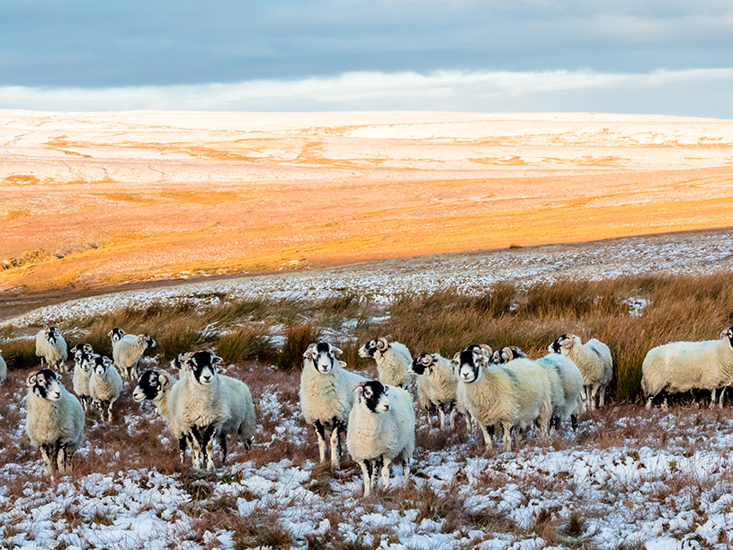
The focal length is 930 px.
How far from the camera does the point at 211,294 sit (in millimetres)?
28030

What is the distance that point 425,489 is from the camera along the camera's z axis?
8.59 m

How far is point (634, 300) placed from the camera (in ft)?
70.2

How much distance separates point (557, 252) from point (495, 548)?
27.2 meters

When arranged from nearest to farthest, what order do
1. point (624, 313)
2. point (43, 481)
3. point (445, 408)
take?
point (43, 481) → point (445, 408) → point (624, 313)

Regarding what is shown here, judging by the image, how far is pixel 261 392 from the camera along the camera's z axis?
573 inches

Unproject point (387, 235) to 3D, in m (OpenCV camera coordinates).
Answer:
(1.11, -2.33, 55.29)

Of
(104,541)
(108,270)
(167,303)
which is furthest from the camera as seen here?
(108,270)

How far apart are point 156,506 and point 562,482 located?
12.2ft

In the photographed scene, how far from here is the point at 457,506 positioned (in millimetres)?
8232

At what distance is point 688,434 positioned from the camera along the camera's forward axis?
33.7 ft

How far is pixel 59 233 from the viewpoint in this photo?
63.0 metres

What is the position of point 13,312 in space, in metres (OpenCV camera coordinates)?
(-12.64, 1.36, 32.22)

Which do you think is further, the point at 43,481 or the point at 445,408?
the point at 445,408

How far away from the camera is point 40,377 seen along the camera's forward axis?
10.1m

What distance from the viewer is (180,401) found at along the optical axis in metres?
10.3

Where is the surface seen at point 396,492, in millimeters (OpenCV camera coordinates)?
(256, 2000, 8636)

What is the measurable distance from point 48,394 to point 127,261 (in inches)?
1546

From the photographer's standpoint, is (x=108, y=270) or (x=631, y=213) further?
(x=631, y=213)

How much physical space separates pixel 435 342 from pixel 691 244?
18.0 metres

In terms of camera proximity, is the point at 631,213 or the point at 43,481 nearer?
the point at 43,481

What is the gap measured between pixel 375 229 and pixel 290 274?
907 inches

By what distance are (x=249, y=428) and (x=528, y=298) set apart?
1217 cm
